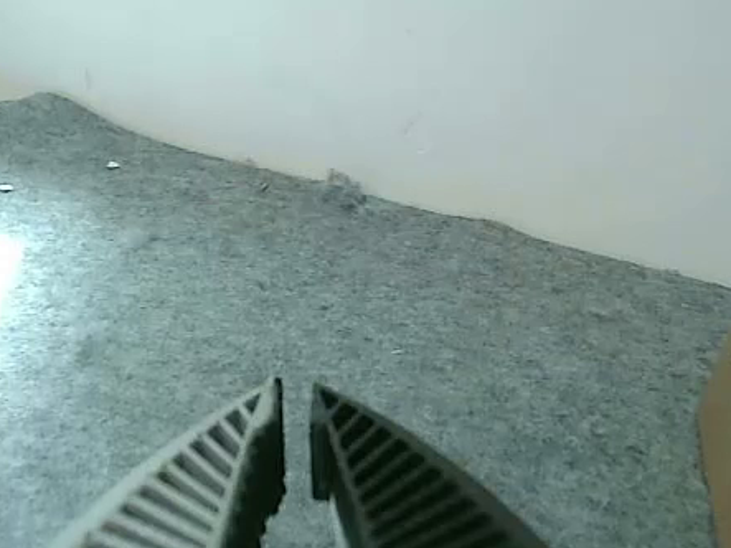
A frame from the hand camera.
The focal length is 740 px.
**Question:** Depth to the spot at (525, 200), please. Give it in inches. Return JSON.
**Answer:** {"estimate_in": 19.6}

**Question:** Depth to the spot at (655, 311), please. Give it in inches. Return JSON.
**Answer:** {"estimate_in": 17.7}

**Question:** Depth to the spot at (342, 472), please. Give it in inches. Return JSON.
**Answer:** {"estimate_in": 4.0}

